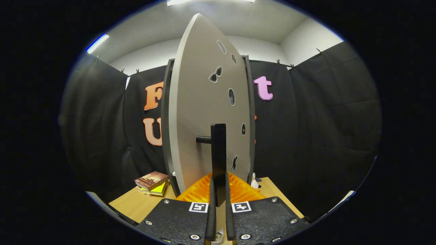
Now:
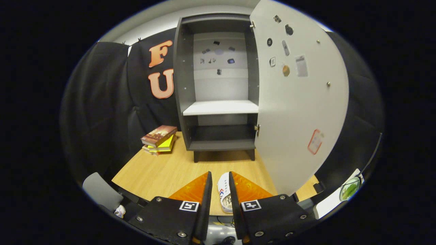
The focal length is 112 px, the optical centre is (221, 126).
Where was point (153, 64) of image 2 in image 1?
[148, 107]
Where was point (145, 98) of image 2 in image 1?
[140, 140]
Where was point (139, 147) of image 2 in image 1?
[133, 185]
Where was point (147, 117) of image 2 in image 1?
[141, 159]
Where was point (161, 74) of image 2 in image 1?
[155, 120]
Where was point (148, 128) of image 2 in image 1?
[142, 170]
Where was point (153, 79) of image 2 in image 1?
[148, 124]
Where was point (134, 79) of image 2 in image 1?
[130, 118]
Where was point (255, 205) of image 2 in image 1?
on the gripper
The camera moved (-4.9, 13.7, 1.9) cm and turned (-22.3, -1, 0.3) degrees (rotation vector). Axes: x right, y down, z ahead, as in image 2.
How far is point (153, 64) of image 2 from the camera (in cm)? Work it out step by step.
Match in image 1: (148, 107)
Lens distortion: too large to triangulate
Depth ≈ 73.8 cm
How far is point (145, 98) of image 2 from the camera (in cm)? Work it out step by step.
Match in image 1: (140, 140)
Lens distortion: too large to triangulate
Depth ≈ 88.6 cm
